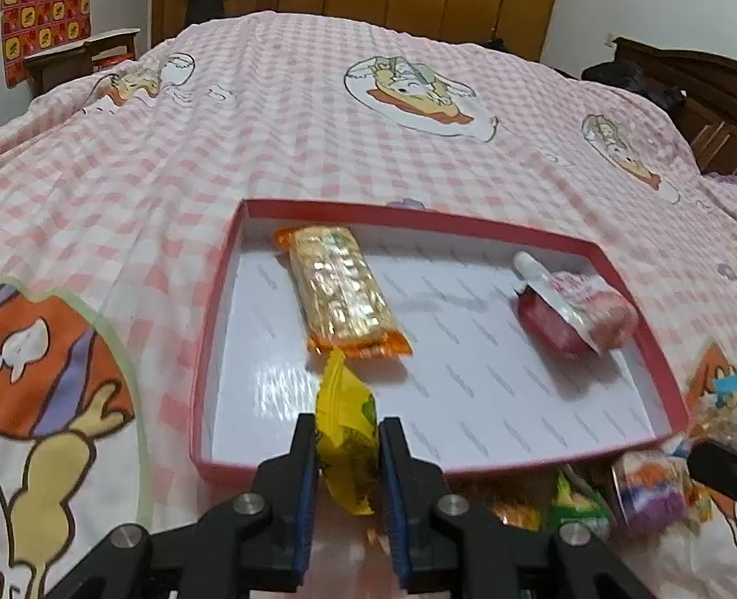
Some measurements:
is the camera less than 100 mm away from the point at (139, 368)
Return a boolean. false
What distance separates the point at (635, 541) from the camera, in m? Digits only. 0.160
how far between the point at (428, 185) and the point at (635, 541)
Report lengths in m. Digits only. 0.362
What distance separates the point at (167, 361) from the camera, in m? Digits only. 0.179
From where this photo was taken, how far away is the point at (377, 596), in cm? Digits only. 13.5
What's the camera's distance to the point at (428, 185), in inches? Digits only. 15.8
